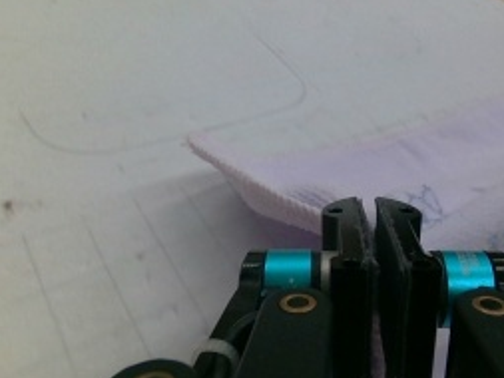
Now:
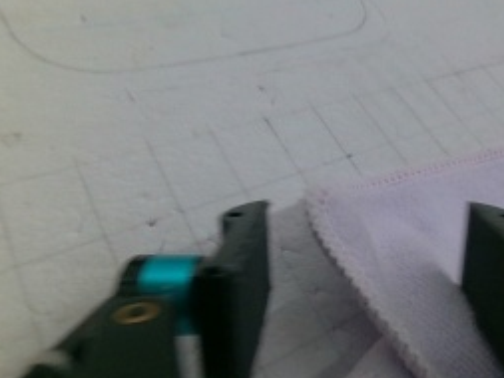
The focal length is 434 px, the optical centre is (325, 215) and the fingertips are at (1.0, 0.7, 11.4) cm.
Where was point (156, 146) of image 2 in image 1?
[142, 202]
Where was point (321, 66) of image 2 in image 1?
[269, 134]
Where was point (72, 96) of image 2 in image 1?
[78, 172]
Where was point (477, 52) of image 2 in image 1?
[397, 111]
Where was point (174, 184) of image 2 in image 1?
[156, 228]
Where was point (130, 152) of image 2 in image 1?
[122, 208]
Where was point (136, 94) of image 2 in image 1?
[125, 166]
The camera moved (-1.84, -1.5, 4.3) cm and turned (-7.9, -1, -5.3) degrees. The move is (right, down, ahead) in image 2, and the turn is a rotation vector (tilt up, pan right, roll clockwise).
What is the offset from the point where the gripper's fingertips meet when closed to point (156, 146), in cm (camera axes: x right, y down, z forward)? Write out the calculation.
Same point in image 1: (142, 202)
Lens distortion: small
With the camera's turn undone = (142, 202) rotated by (7.9, 1, 5.3) degrees = (153, 125)
Parallax in y = 125 - 146 = -21 px
Pixels from centre = 125 - 215 = -90 px
Depth = (focal length · move down - pixels from centre · move ahead) / parallax = (434 · (-1.5) - (-90) · 4.3) / (-21) = (-651 - (-387)) / (-21) = -264 / (-21) = 12.6 cm
Right of the camera = (x - centre x) · depth / focal length = (156 - 325) · 12.6 / 434 = -4.9 cm
Down from the camera = (y - centre y) · depth / focal length = (146 - 215) · 12.6 / 434 = -2.0 cm
From the fingertips = (right, down, depth) - fingertips = (-4.9, -2.0, 12.6) - (1.0, 0.7, 11.4) = (-5.9, -2.7, 1.2) cm
Between the fingers? no
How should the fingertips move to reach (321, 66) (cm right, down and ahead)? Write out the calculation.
Same point in image 1: (269, 134)
Lens distortion: small
With the camera's turn undone = (269, 134) rotated by (7.9, 1, 5.3) degrees = (286, 66)
Parallax in x = 286 - 321 = -35 px
Pixels from centre = 286 - 325 = -39 px
Depth = (focal length · move right - pixels from centre · move ahead) / parallax = (434 · (-1.84) - (-39) · 4.3) / (-35) = (-798.56 - (-167.7)) / (-35) = -630.86 / (-35) = 18.0 cm
Right of the camera = (x - centre x) · depth / focal length = (321 - 325) · 18.0 / 434 = -0.2 cm
Down from the camera = (y - centre y) · depth / focal length = (66 - 215) · 18.0 / 434 = -6.2 cm
From the fingertips = (right, down, depth) - fingertips = (-0.2, -6.2, 18.0) - (1.0, 0.7, 11.4) = (-1.2, -6.9, 6.6) cm
Between the fingers? no
